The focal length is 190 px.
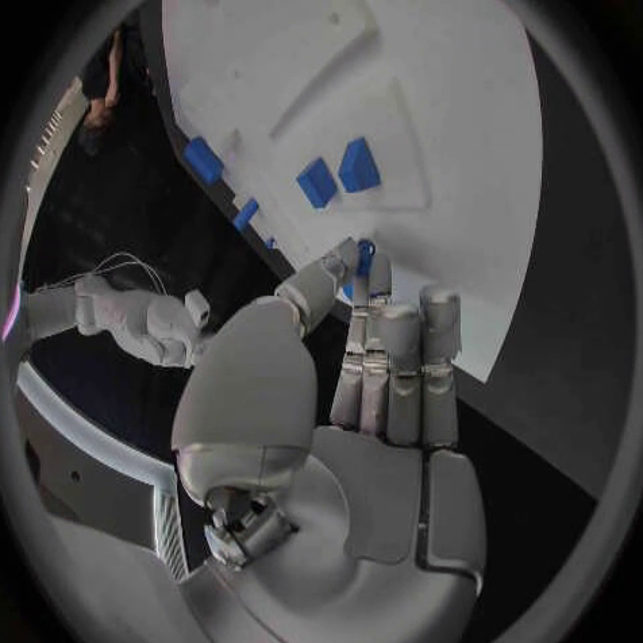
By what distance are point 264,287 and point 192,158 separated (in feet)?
2.822

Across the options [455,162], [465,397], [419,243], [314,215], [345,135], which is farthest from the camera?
[465,397]

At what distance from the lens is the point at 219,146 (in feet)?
0.567

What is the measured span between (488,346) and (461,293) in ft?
0.180

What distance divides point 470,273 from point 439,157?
6.3 cm

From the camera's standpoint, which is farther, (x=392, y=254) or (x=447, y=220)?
(x=392, y=254)

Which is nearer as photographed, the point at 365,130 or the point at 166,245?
the point at 365,130

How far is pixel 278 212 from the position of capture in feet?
0.706

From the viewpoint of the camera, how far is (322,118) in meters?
0.079

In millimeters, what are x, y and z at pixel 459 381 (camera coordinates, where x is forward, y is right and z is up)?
(240, 220, -76)

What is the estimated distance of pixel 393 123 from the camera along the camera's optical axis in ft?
0.193

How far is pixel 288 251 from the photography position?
1.056 feet

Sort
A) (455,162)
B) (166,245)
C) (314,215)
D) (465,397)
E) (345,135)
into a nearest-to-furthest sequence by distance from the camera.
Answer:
(455,162) < (345,135) < (314,215) < (465,397) < (166,245)

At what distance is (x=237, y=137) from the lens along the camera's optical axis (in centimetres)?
14.1

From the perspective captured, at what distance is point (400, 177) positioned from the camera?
0.078m

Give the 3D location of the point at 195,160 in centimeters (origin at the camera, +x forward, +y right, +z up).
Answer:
(19.1, -18.2, 18.6)

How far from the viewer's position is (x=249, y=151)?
15.2 centimetres

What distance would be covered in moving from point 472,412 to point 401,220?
1.091 ft

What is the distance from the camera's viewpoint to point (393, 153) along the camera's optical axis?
0.070 metres

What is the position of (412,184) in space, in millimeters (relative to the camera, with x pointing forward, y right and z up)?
(76, 45, 55)

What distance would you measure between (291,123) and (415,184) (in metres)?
0.085

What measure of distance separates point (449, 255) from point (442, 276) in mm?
19

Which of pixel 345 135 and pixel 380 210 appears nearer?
pixel 345 135
